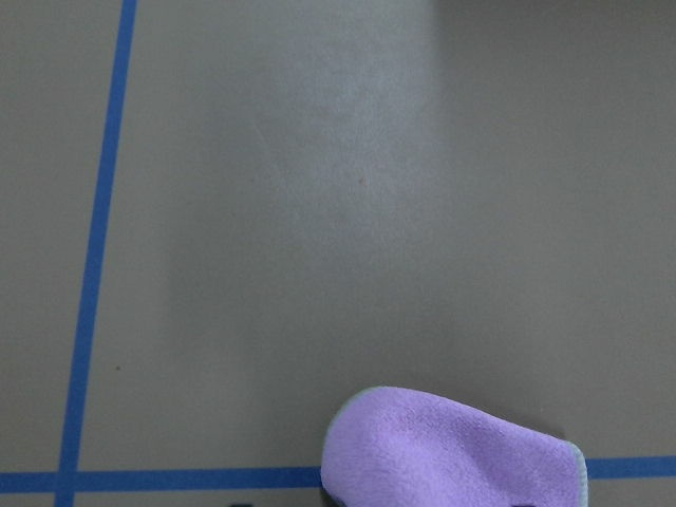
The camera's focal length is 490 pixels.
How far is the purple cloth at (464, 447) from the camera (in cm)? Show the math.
Physical size ≈ 12.5 cm
Endpoints: (324, 447), (576, 447)
Size in pixels = 576 - 324 = 252 px
Depth = focal length × physical size / size in pixels = 490 × 12.5 / 252 = 24.3 cm
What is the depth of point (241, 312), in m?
0.273
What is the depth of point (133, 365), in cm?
26.5
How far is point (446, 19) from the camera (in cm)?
32.6
